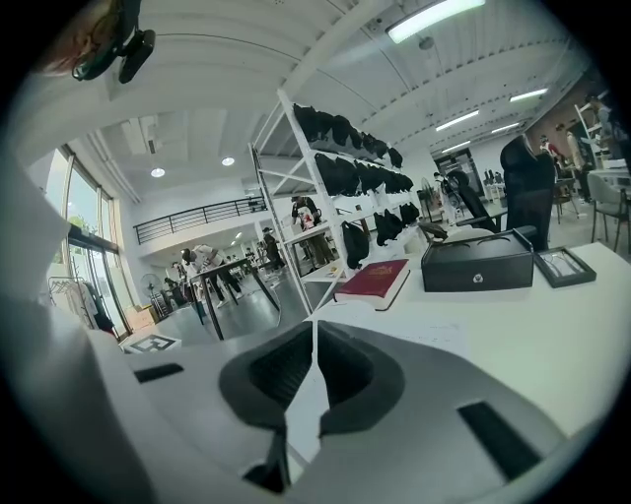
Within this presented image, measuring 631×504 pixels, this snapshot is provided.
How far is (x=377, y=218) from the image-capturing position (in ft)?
3.277

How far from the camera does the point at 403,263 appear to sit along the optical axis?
0.412 metres

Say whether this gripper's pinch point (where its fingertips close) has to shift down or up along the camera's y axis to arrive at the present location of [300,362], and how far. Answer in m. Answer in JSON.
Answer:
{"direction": "down", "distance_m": 0.025}

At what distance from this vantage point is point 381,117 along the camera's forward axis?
2.241 metres

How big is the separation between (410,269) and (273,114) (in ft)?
4.124

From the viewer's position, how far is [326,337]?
0.289 ft

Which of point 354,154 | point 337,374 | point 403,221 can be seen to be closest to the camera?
point 337,374

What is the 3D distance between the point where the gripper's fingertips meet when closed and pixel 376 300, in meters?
0.257

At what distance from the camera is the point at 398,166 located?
1.809m

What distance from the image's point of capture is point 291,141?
44.60 inches

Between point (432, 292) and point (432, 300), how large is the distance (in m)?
0.031

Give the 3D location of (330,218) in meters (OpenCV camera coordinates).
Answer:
(0.080, -0.162, 0.754)

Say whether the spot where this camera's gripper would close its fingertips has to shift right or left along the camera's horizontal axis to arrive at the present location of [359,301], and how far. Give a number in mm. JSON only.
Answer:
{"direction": "right", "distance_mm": 121}

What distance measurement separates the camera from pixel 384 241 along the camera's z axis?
3.407 feet

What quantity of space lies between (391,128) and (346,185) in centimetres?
347.1

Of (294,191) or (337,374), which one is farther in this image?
(294,191)

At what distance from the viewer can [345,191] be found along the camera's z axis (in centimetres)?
83.8

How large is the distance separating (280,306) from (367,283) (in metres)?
1.639

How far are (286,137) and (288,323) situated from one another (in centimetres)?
164.7

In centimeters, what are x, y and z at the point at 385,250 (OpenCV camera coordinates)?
(54.5, 1.0, 108.2)

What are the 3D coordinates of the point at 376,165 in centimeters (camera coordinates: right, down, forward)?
(54.3, -74.7, 117.1)

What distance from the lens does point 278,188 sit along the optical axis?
110.0 centimetres

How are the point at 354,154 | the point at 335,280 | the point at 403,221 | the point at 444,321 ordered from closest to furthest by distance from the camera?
the point at 444,321
the point at 335,280
the point at 354,154
the point at 403,221

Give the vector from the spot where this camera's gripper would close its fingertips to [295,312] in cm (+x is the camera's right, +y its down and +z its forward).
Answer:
(-20.4, 61.3, 137.6)

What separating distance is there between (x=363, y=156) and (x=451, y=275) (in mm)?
1487

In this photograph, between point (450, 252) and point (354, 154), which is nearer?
point (450, 252)

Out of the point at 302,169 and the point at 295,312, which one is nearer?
the point at 302,169
